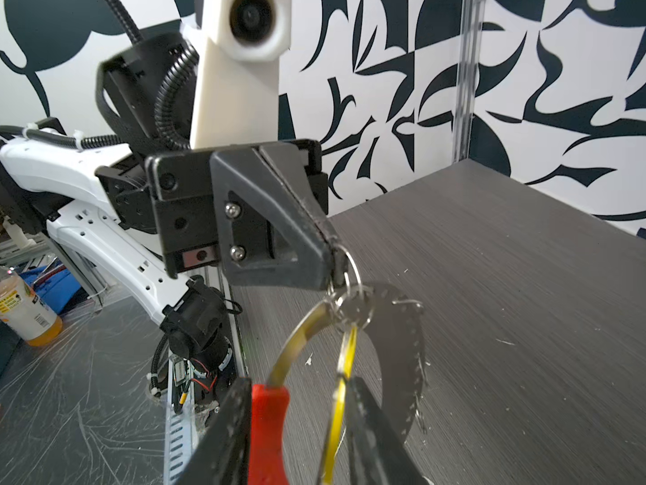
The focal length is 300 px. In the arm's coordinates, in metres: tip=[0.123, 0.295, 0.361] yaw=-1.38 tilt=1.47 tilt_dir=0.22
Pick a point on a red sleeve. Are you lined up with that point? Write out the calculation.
Red sleeve: at (268, 431)
Spot straight below the gripper: below the image
Error right in the image ≈ -0.003 m
Error up in the image ≈ -0.019 m (measured in the arm's xy plane; from this camera angle, the point appears above the landing spot)
Image right, in the arm's axes = (cos(yaw), sin(yaw)) = (cos(-1.38), sin(-1.38)) = (0.190, -0.982)
Image up, in the arm's axes = (-sin(yaw), cos(yaw)) = (0.982, 0.190)
Move = error right × image right + error up × image up = -0.003 × (0.190, -0.982) + (-0.019) × (0.982, 0.190) = (-0.019, -0.001) m
New position = tip + move = (0.123, 0.295) + (-0.019, -0.001) = (0.104, 0.294) m
Length of the move = √((-0.019)² + (-0.001)²) = 0.019 m
Lined up (within 0.02 m)? 0.019 < 0.02, so yes
